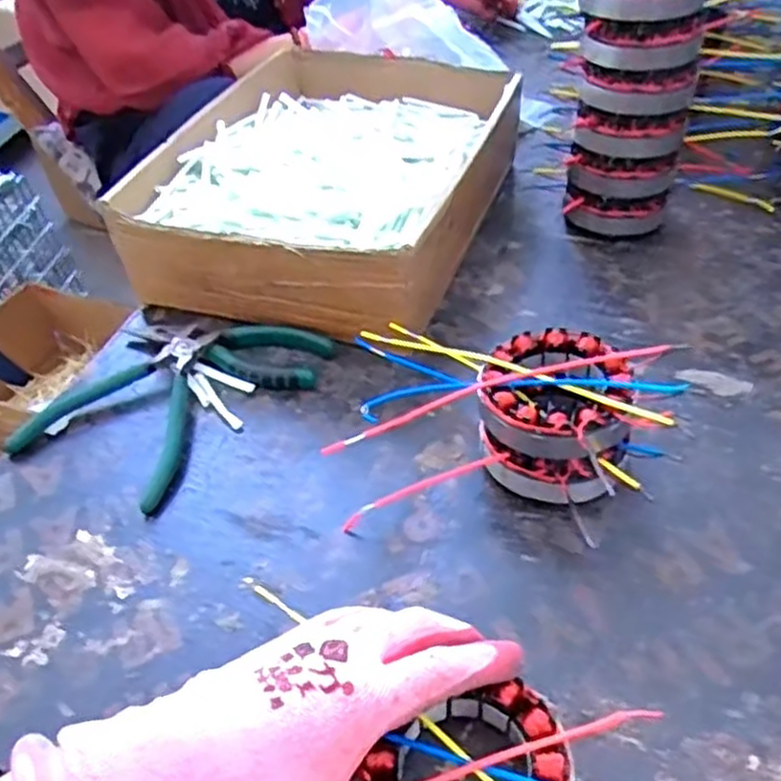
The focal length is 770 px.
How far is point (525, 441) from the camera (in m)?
0.428
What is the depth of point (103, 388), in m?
0.503
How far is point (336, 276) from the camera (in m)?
0.610
